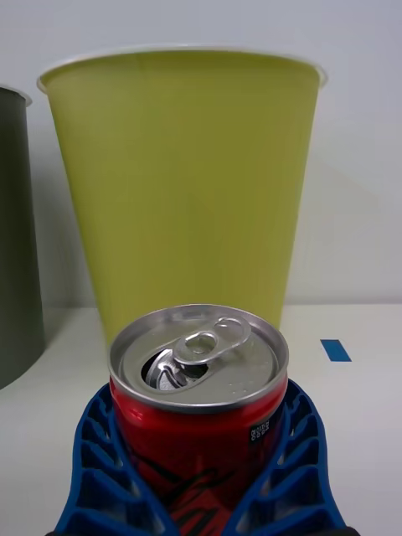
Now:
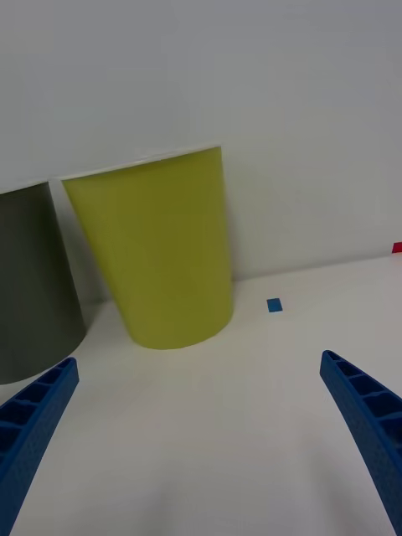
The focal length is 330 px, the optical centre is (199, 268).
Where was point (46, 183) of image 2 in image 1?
[21, 100]
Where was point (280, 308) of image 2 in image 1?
[345, 357]
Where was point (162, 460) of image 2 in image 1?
out of view
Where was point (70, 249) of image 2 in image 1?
[44, 225]
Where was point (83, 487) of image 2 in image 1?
out of view
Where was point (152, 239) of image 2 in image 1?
[193, 207]
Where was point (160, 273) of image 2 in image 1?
[192, 272]
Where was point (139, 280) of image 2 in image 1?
[152, 280]
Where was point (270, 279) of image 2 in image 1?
[315, 310]
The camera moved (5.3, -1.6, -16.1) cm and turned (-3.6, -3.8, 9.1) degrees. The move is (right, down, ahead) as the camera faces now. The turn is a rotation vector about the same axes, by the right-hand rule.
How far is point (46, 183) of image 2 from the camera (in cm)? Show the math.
Same point in image 1: (21, 100)
Lens distortion: small
Corrected for the turn = (21, 100) rotated by (3.6, 3.8, -9.1) degrees = (18, 109)
Disparity in y = 109 - 183 = -74 px
Pixels from centre = 109 - 268 = -159 px
Depth = (focal length * move down - pixels from centre * move ahead) / disparity = (330 * (-1.6) - (-159) * (-16.1)) / (-74) = (-528 - 2559.9) / (-74) = -3087.9 / (-74) = 41.7 cm
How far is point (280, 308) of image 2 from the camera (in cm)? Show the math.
Same point in image 1: (345, 357)
Lens distortion: small
Corrected for the turn = (345, 357) rotated by (3.6, 3.8, -9.1) degrees = (381, 311)
Disparity in x = 381 - 280 = 101 px
Pixels from centre = 381 - 199 = 182 px
Depth = (focal length * move right - pixels from centre * move ahead) / disparity = (330 * 5.3 - 182 * (-16.1)) / 101 = (1749 - (-2930.2)) / 101 = 4679.2 / 101 = 46.3 cm
